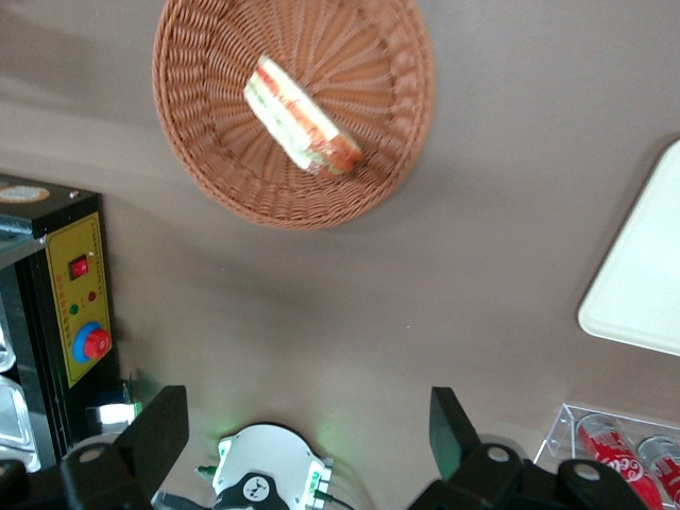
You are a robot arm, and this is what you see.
[request] What depth would a depth sensor at the camera report for the spot at pixel [104, 321] (inches)?
[reply] Approximately 24.2 inches
[request] checking depth order, the spot at pixel [196, 459] or the spot at pixel [495, 53] nearer the camera?
[reply] The spot at pixel [495, 53]
[request] Report the depth value at the spot at pixel [595, 325]. Measure in inches.
[reply] Approximately 21.4 inches
[request] Can you tell how far the spot at pixel [422, 142] is from the camera (inches)?
[reply] Approximately 17.0 inches
[request] Checking: how far is the spot at pixel [459, 324] from my camera right now (inches)?
[reply] Approximately 22.5 inches
